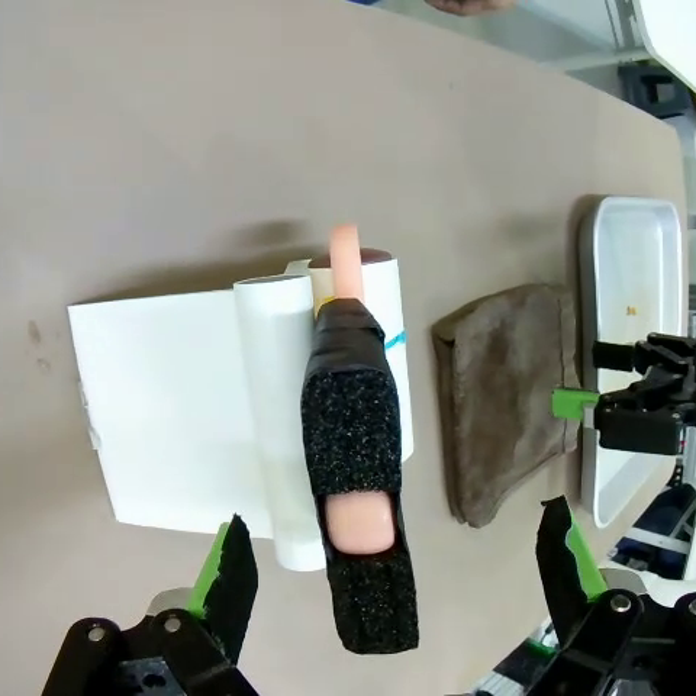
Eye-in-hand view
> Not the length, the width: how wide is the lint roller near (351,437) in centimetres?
It measures about 2.1 cm.
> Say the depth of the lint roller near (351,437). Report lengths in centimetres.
11.1 cm from the camera.
